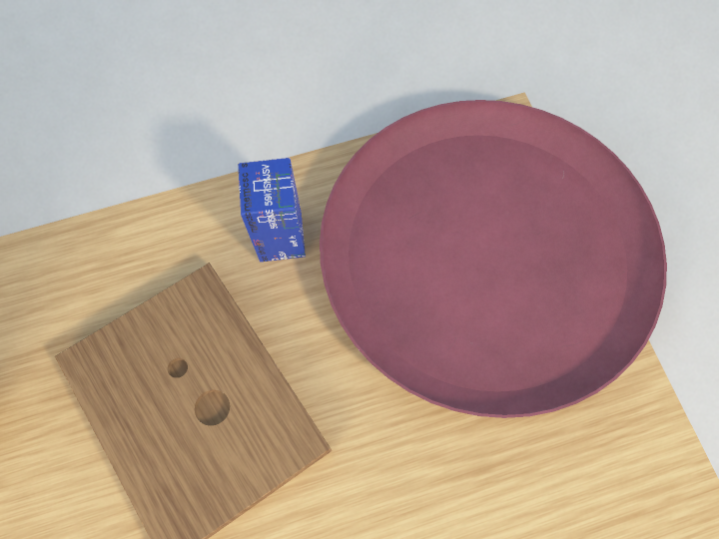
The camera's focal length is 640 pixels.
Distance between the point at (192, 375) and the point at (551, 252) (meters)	0.23
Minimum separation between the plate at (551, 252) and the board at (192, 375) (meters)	0.04
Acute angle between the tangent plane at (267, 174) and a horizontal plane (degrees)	0
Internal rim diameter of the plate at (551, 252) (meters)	0.21
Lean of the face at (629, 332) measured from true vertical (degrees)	54
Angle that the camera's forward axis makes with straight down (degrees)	22
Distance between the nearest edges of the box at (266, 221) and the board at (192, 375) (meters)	0.03
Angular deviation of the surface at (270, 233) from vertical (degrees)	0
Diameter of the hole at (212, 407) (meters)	0.02
